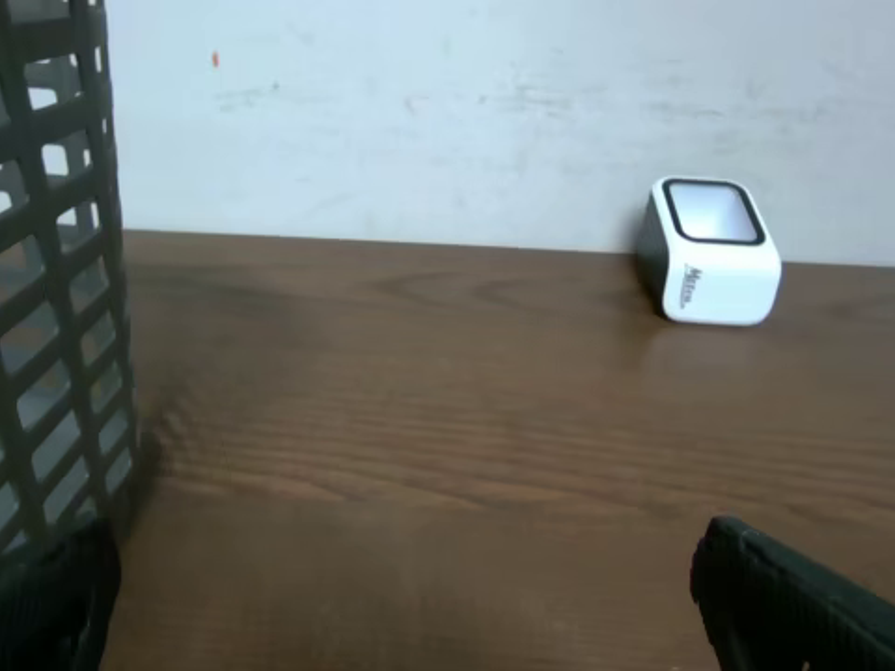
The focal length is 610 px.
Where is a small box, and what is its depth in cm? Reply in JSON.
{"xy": [707, 254], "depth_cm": 45.2}
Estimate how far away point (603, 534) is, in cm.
30.1
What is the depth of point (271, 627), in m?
0.252
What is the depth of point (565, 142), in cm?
53.4
